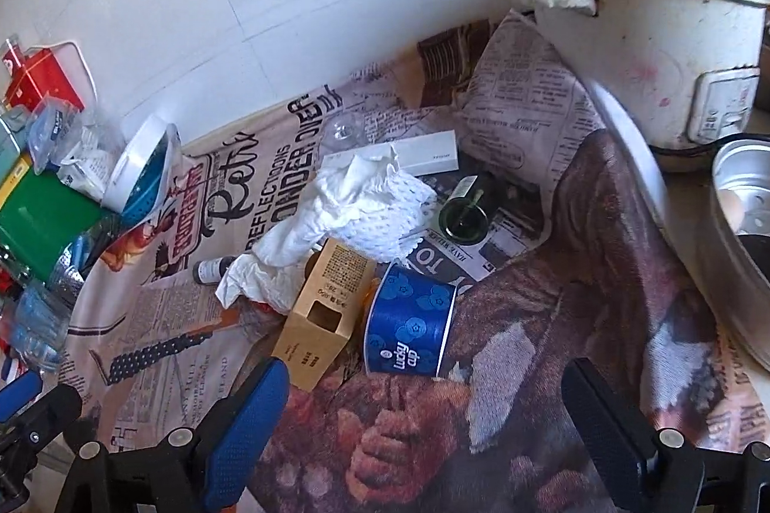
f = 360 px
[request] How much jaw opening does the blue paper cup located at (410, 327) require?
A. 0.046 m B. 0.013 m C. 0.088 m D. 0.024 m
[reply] A
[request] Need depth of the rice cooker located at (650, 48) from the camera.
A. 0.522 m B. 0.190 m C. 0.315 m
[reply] B
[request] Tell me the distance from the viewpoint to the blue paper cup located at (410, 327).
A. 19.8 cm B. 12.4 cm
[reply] A
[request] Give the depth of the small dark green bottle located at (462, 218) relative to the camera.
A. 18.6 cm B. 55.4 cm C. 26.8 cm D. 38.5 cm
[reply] C
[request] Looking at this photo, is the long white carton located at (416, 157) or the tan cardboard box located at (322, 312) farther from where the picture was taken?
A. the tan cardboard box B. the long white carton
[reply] B
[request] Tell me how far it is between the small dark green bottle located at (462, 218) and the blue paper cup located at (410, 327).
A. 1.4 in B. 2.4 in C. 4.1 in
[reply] C
